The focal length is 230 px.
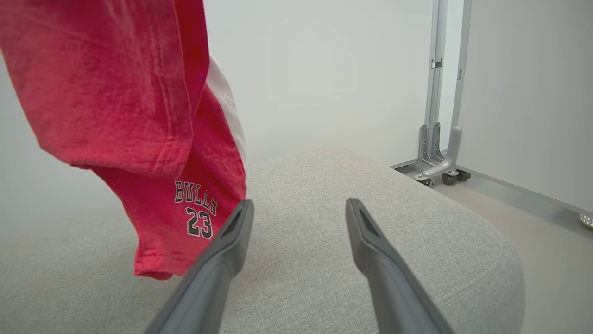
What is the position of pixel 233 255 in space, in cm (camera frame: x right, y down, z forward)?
(-2.1, 3.1, 7.8)

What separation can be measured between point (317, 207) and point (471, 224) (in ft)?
0.638

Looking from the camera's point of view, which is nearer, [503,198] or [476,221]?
[476,221]

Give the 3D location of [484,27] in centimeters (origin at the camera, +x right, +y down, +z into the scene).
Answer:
(62.9, -46.3, 73.2)

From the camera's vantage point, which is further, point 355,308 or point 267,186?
point 267,186

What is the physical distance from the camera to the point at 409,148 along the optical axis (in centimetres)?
108.1

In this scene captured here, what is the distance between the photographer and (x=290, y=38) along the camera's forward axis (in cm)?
75.1

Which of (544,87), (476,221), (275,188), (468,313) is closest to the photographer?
(468,313)

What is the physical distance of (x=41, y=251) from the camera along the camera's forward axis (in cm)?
34.7

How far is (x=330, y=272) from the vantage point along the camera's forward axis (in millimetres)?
237

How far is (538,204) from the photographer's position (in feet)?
2.609

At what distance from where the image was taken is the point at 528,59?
64.8 centimetres

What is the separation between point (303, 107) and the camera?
850mm

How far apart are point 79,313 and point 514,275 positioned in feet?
1.471

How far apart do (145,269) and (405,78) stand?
1049mm

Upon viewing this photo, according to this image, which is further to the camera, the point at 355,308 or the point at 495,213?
the point at 495,213

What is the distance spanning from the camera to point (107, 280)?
262 mm

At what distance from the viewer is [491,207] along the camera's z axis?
2.752ft

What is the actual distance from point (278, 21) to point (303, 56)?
13.2 cm

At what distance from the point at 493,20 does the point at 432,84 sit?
300mm

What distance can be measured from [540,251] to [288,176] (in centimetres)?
78.4

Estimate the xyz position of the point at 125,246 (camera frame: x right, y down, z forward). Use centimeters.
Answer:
(-23.9, 11.4, 31.7)

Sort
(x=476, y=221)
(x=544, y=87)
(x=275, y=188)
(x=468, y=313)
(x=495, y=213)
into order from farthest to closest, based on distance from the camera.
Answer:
(x=495, y=213), (x=544, y=87), (x=275, y=188), (x=476, y=221), (x=468, y=313)
